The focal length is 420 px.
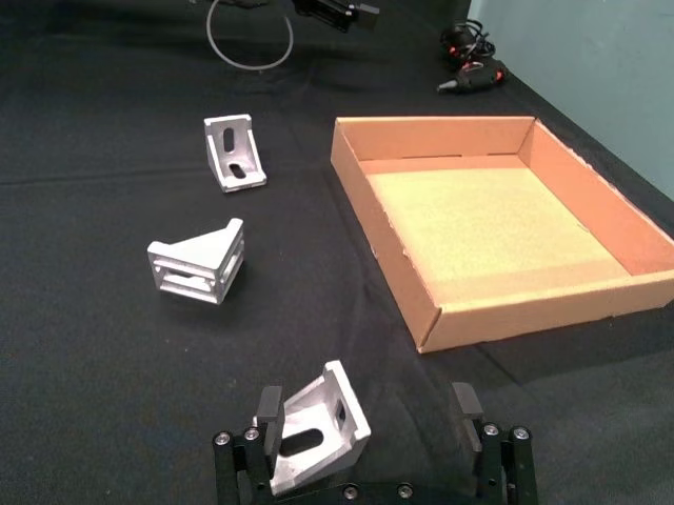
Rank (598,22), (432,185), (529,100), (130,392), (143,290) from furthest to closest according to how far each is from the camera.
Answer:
(598,22) > (529,100) > (432,185) > (143,290) > (130,392)

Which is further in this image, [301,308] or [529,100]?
[529,100]

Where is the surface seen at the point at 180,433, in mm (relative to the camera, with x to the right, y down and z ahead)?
(-73, 85, 194)

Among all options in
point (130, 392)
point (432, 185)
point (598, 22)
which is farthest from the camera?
point (598, 22)

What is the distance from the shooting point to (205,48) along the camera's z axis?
1.611 feet

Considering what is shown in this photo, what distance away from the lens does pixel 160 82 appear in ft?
1.383

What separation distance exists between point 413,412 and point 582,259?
202 mm

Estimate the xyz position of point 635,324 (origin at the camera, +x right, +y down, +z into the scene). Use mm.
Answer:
(209, 50, 286)

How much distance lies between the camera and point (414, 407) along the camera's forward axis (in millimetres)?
220

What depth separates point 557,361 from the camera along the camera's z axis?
0.256 m

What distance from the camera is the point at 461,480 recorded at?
0.651ft

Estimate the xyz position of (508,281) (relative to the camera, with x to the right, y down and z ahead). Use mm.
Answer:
(123, 20, 296)

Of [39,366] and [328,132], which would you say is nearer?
[39,366]

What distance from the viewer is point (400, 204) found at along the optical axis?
0.337 meters

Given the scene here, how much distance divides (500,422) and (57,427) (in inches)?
8.64

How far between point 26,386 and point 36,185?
6.32 inches

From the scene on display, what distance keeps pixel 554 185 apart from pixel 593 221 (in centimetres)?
5.2

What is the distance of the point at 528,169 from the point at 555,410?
0.820 feet

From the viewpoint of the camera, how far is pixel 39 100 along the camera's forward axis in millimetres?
366

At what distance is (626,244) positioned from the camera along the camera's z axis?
0.320 metres

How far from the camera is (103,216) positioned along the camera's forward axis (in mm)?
282

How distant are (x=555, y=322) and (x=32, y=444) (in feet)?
0.961

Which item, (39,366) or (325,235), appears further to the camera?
(325,235)
